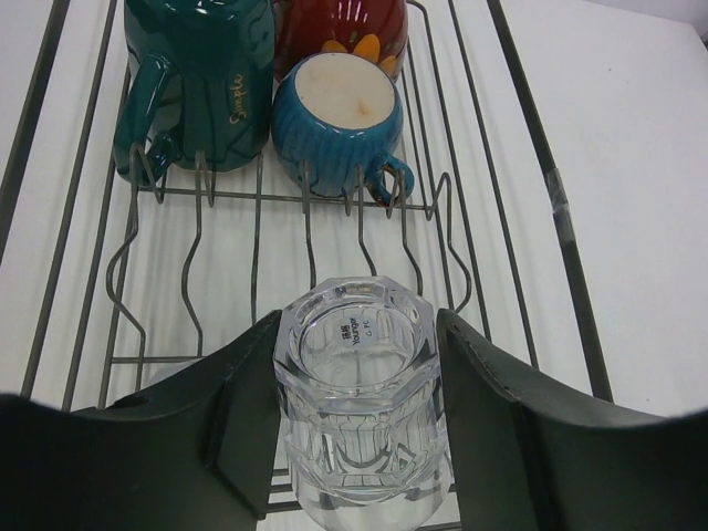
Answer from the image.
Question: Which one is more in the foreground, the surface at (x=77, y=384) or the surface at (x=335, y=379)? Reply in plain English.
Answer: Going with the surface at (x=335, y=379).

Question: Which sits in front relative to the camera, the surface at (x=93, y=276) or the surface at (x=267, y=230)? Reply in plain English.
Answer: The surface at (x=93, y=276) is nearer.

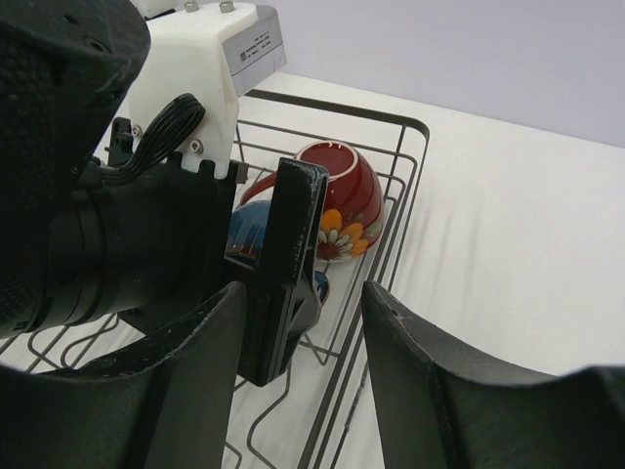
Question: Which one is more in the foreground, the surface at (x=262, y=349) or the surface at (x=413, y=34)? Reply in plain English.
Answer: Going with the surface at (x=262, y=349).

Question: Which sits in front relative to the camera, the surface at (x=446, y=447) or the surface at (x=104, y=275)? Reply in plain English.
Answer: The surface at (x=446, y=447) is nearer.

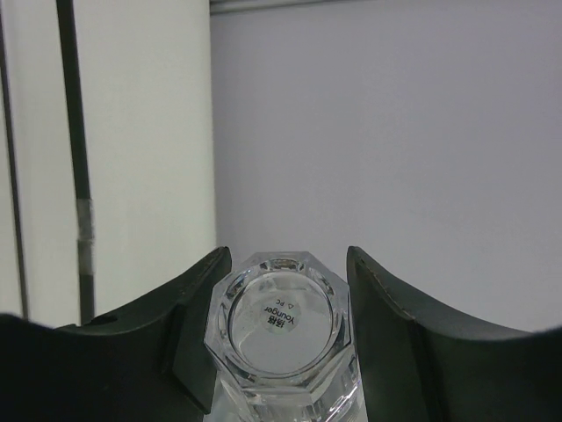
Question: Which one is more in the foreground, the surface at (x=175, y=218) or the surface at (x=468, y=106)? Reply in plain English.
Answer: Going with the surface at (x=175, y=218).

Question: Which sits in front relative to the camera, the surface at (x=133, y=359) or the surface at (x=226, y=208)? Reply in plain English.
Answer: The surface at (x=133, y=359) is nearer.

